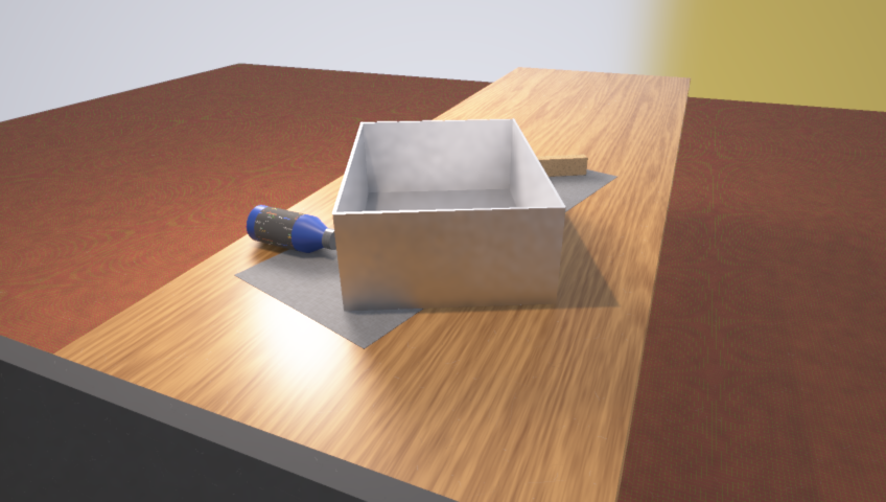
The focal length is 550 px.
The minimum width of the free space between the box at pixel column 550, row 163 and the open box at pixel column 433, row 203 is 7.8 centimetres.
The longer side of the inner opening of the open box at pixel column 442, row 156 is 37.3 centimetres.
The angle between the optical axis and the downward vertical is 62 deg.
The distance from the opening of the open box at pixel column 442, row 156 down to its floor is 13.0 centimetres.
